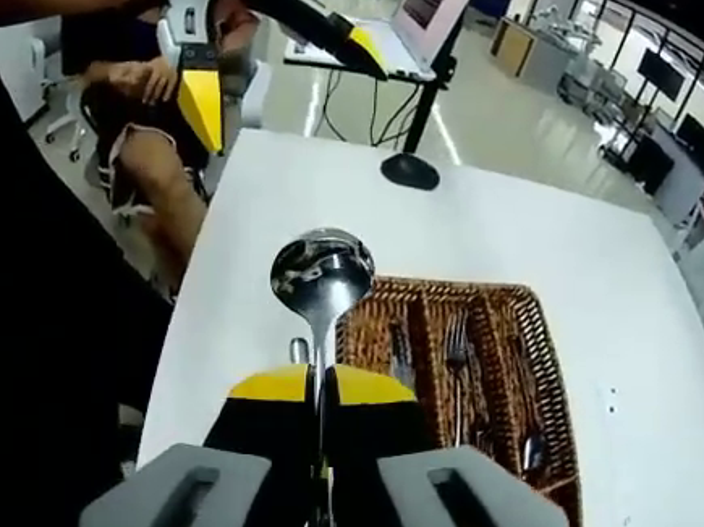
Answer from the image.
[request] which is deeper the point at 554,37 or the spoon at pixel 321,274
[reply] The point at 554,37
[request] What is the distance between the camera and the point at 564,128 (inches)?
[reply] 129 inches
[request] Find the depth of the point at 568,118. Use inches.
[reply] 142 inches
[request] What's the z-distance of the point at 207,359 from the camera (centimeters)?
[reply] 31 centimeters
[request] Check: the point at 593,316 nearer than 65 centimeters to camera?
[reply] Yes
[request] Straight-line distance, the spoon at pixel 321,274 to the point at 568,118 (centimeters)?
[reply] 489 centimeters
